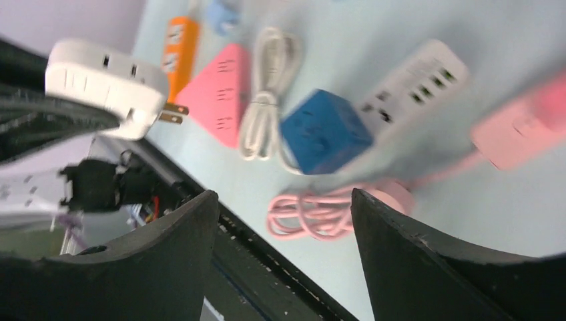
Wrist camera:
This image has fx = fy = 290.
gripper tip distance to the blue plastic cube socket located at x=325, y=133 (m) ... 0.116
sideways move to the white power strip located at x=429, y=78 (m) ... 0.133 to the right
